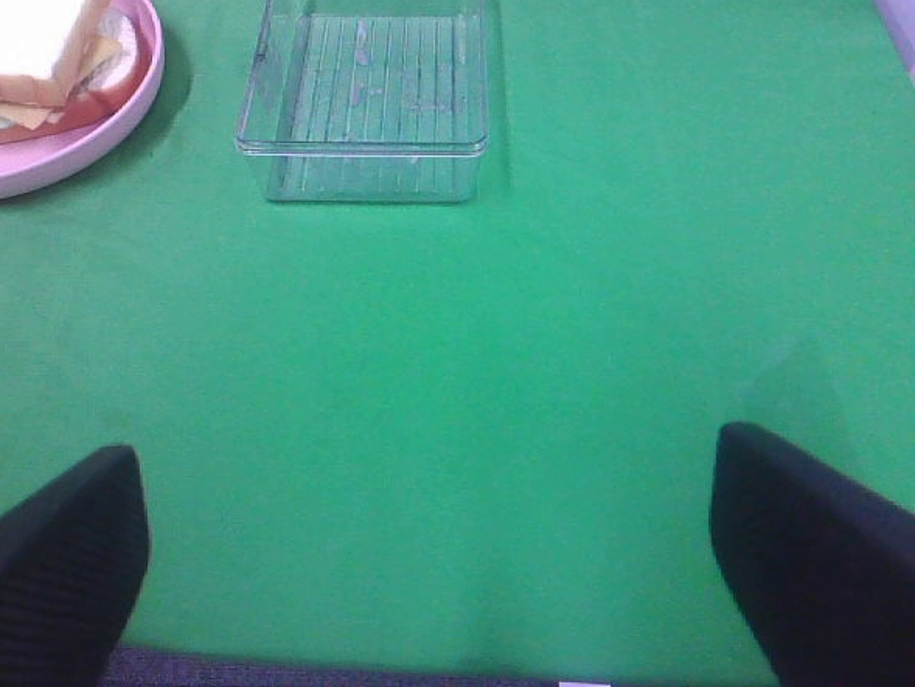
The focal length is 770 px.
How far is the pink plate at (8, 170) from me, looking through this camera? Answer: Estimated at 42.4 centimetres.
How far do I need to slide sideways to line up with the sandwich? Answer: Close to 21.2 centimetres left.
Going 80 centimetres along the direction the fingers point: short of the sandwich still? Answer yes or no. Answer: No.
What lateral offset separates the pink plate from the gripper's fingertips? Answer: Maybe 21.5 centimetres left.
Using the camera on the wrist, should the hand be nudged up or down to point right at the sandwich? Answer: Up, as the camera sees it.
